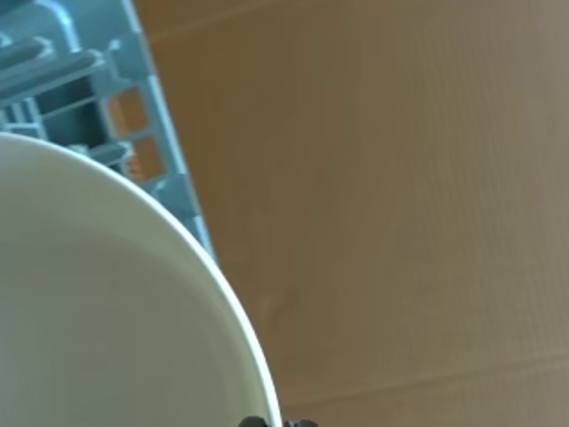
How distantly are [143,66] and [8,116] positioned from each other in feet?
0.284

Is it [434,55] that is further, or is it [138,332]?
[434,55]

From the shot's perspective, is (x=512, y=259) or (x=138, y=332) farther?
(x=512, y=259)

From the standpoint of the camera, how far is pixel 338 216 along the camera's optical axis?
0.542 metres

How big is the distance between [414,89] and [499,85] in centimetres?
7.1

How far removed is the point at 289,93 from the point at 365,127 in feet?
0.247

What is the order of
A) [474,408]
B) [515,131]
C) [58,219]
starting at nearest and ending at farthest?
[58,219] < [515,131] < [474,408]

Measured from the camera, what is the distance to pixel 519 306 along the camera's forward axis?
528mm

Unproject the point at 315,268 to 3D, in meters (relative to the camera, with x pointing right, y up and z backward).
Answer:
(0.029, -0.052, -0.551)

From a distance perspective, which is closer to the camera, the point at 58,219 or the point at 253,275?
the point at 58,219

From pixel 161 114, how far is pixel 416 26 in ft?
0.846

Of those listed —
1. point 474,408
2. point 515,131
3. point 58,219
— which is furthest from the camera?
point 474,408

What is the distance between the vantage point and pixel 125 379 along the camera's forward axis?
0.128 metres

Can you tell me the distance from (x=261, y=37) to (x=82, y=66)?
0.244 metres

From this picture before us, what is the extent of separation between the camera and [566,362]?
52.7 centimetres

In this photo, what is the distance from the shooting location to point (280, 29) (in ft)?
1.741

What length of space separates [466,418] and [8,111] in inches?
18.39

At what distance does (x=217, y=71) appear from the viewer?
1.786ft

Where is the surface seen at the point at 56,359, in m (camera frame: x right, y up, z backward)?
(-0.052, -0.033, -0.131)

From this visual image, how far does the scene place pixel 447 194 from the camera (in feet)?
1.725

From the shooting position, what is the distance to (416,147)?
525 millimetres

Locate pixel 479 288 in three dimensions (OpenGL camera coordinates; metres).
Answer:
(0.177, -0.068, -0.532)

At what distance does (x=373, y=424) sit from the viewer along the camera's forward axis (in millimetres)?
562
